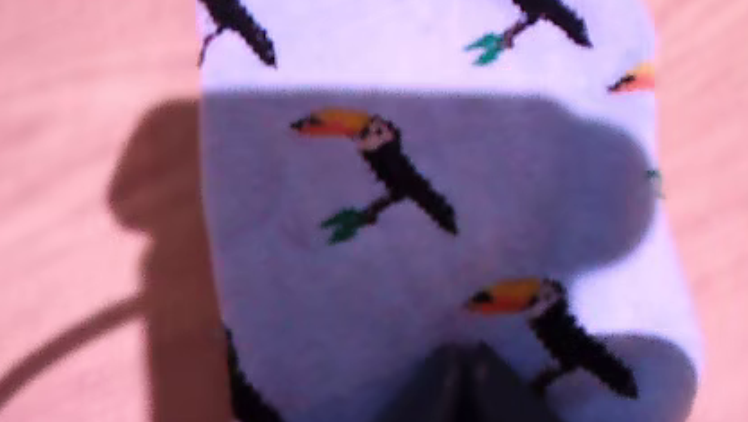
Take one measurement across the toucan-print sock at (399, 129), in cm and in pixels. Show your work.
True span ≈ 7.9 cm
Endpoints: (203, 155), (653, 96)
Span in pixels = √((653 - 203)² + (155 - 96)²) = 454 px
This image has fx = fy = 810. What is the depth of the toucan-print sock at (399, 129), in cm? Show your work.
Depth = focal length · true span / span in pixels = 810 · 7.9 / 454 = 14.1 cm
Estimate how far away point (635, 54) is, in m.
0.14
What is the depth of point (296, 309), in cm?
13.2
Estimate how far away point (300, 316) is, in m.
0.13
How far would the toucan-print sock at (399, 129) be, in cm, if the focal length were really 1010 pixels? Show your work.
Depth = focal length · true span / span in pixels = 1010 · 7.9 / 454 = 17.6 cm
